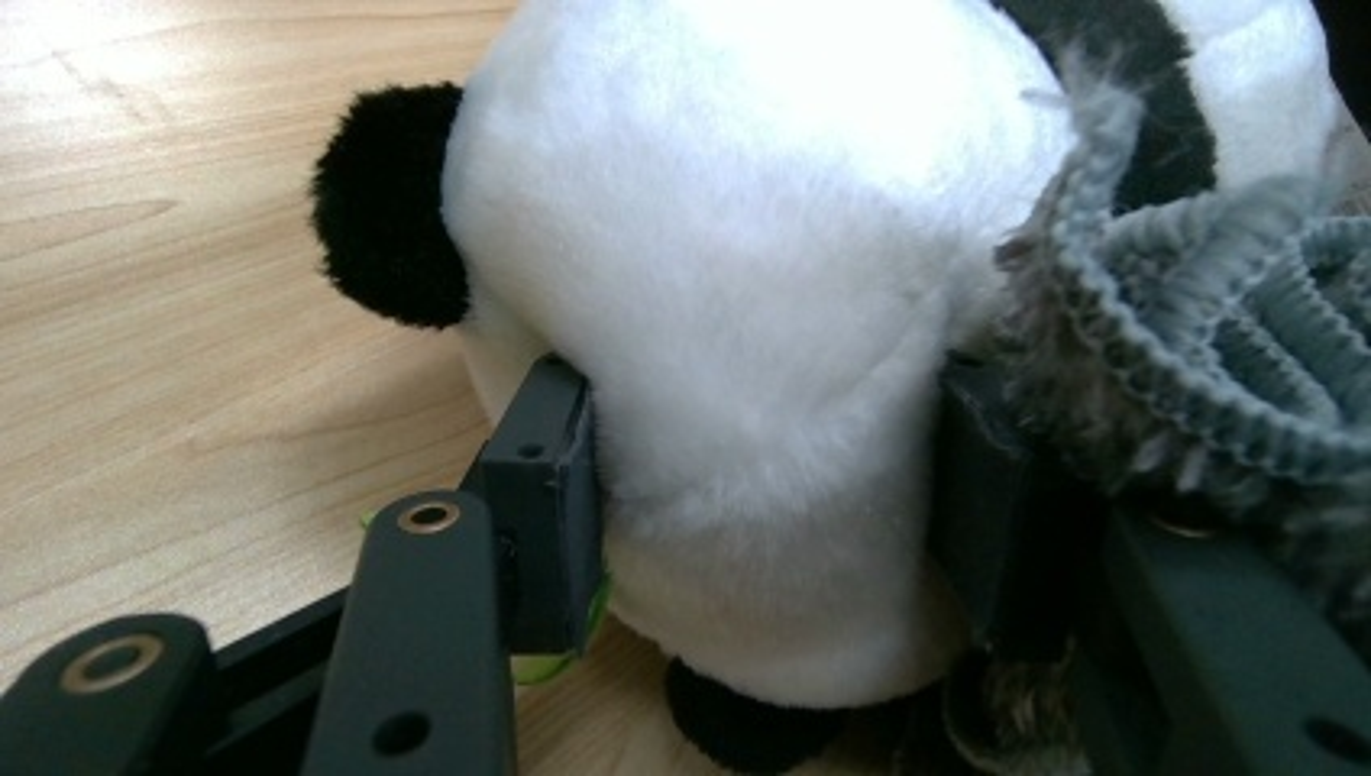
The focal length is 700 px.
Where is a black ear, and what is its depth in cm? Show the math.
Pixel: (392, 263)
Edge pixels: (385, 93), (393, 316)
Span in pixels = √((393 - 385)² + (316 - 93)²) = 223 px
Physical span ≈ 3.0 cm
Distance from the camera = focal length · physical span / span in pixels = 700 · 3.0 / 223 = 9.4 cm
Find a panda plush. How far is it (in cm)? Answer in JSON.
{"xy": [716, 185], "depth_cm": 8.0}
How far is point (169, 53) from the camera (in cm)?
17.7
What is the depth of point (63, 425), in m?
0.125
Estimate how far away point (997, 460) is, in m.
0.073
